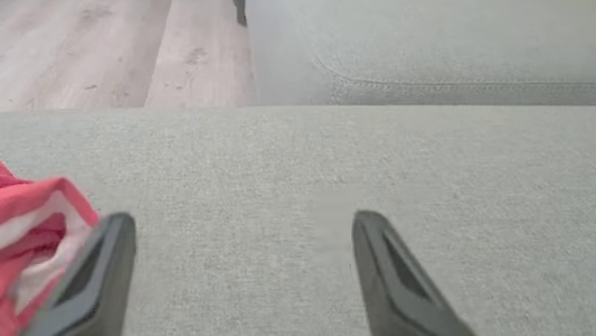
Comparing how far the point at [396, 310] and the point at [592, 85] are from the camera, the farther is the point at [592, 85].
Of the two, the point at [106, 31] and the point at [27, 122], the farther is the point at [106, 31].
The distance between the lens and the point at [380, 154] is fifteen inches.
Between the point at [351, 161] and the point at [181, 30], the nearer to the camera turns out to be the point at [351, 161].
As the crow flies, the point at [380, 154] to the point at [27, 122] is eleven inches.
